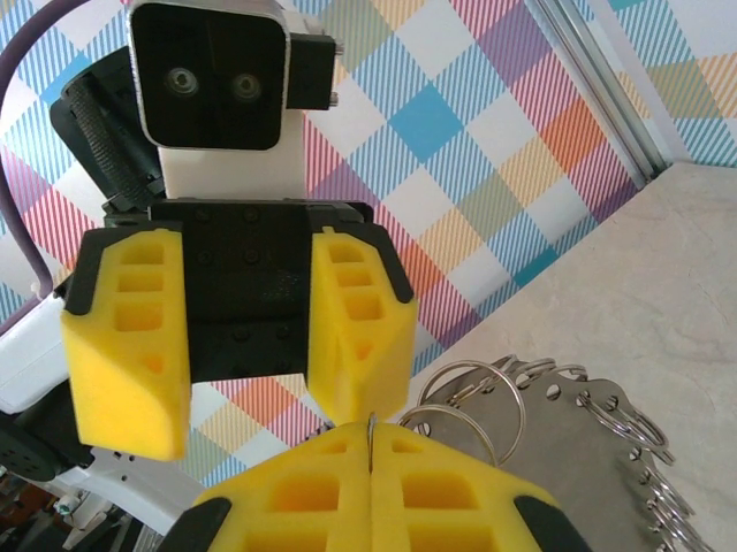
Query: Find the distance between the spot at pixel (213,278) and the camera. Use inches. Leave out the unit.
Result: 6
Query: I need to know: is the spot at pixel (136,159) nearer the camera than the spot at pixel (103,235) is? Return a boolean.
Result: False
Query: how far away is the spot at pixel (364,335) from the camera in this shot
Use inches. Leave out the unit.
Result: 5
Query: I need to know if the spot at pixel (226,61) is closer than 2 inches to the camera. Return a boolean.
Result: False
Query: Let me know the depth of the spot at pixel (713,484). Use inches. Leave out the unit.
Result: 14
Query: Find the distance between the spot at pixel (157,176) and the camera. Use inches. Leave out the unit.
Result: 8
